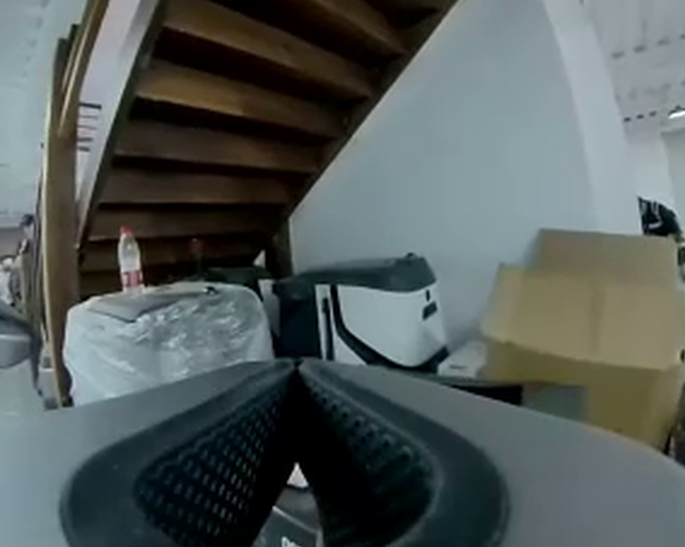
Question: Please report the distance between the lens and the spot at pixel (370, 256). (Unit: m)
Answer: Roughly 1.995 m.

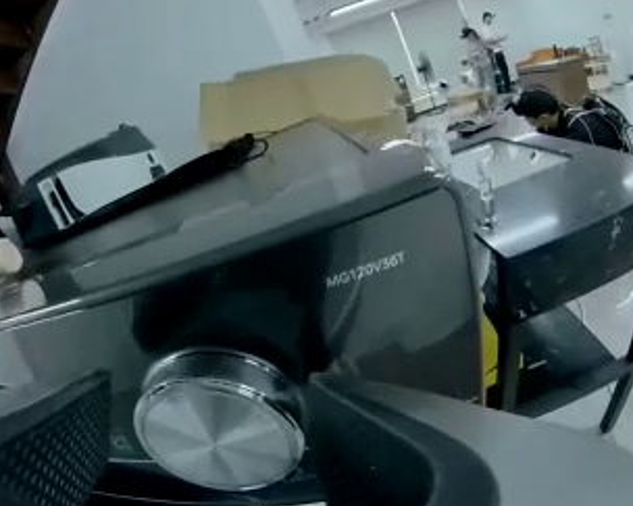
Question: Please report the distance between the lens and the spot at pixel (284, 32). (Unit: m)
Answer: Roughly 1.332 m.

